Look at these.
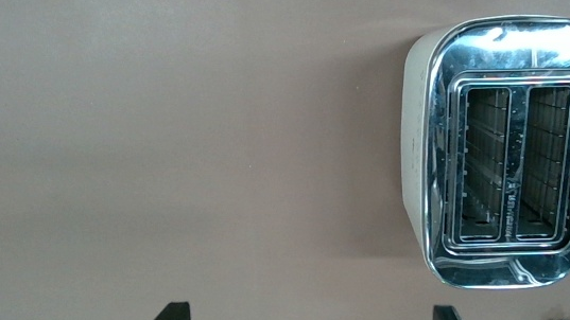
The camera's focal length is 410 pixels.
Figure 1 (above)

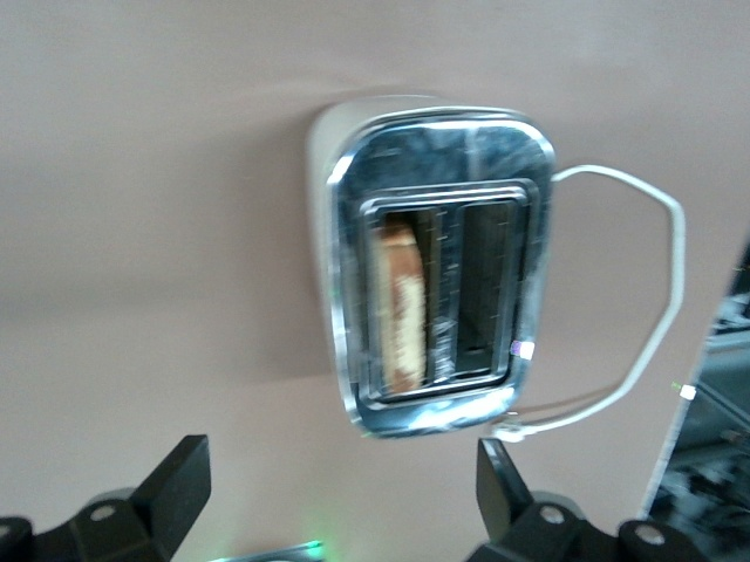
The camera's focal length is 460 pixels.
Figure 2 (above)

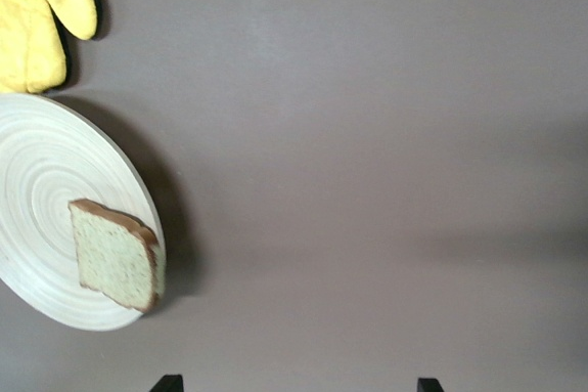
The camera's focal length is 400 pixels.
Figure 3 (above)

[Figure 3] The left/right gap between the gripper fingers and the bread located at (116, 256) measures 9.1 in left.
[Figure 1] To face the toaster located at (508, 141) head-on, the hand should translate 6.2 in right and 2.3 in up.
